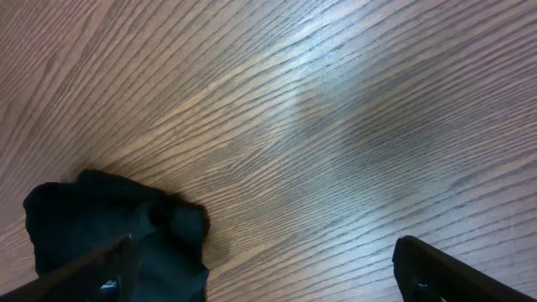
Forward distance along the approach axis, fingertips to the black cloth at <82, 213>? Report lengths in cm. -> 16cm
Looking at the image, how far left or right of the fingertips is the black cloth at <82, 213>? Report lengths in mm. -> 200mm to the left
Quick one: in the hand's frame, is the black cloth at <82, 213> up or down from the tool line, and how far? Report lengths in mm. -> 113mm down
